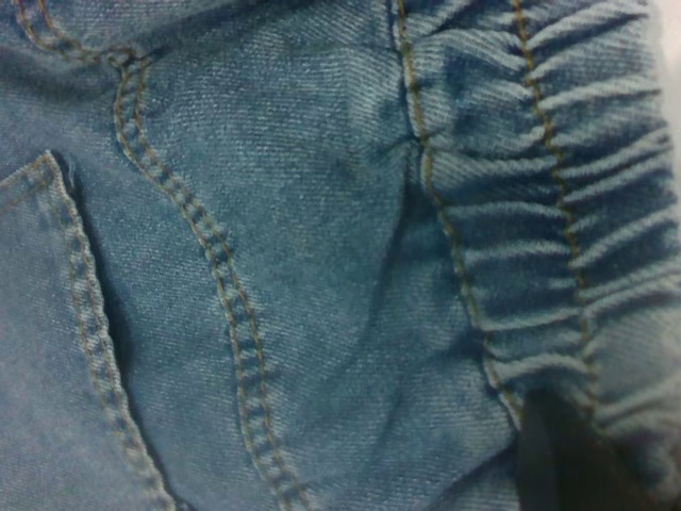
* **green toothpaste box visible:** No
* **farther one between the surface at (555,77) and the surface at (210,443):** The surface at (210,443)
